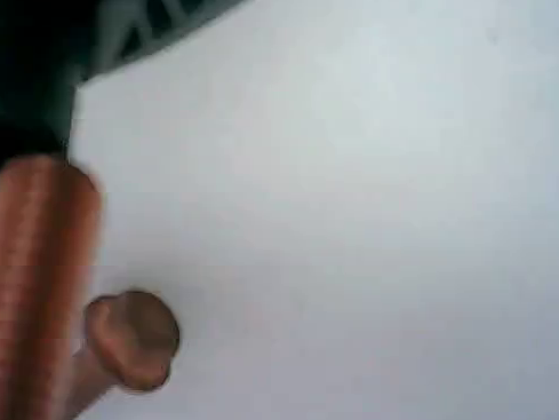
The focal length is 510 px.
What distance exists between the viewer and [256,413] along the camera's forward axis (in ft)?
0.58

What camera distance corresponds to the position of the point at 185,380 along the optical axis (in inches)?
7.09

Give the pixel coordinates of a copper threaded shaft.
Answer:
[17,321]

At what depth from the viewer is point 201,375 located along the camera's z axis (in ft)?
0.59

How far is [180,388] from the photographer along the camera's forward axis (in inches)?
7.02

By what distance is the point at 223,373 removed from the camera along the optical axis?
18.3cm

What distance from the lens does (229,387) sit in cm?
18.0
